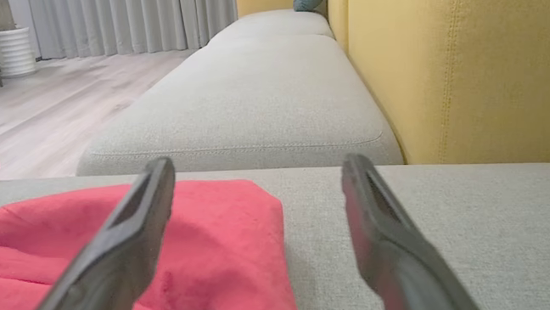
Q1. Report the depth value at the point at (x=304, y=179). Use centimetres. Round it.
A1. The depth is 46 centimetres.

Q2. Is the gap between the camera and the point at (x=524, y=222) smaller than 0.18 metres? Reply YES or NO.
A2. NO

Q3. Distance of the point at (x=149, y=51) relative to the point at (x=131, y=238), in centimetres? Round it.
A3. It's about 413 centimetres.

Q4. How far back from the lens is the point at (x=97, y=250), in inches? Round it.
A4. Looks like 3 inches.

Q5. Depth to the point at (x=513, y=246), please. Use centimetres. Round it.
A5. The point at (x=513, y=246) sits about 33 centimetres away.

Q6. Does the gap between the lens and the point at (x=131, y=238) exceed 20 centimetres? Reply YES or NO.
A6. NO

